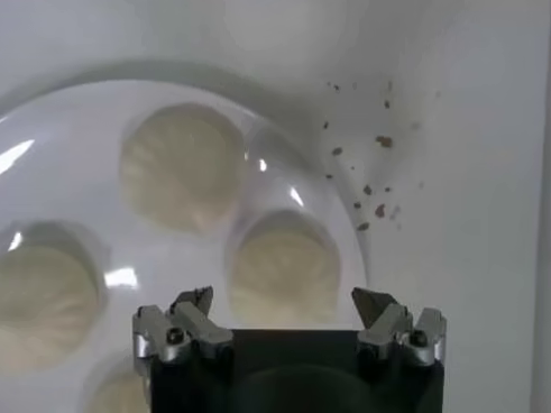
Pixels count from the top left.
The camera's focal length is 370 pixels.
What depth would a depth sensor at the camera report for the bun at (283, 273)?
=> 28.3 centimetres
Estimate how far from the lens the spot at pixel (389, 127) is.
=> 30.0 centimetres
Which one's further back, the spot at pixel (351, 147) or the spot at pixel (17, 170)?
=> the spot at pixel (351, 147)
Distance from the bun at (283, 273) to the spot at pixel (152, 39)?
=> 19.7 centimetres
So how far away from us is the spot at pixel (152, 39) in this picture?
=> 26.3 centimetres
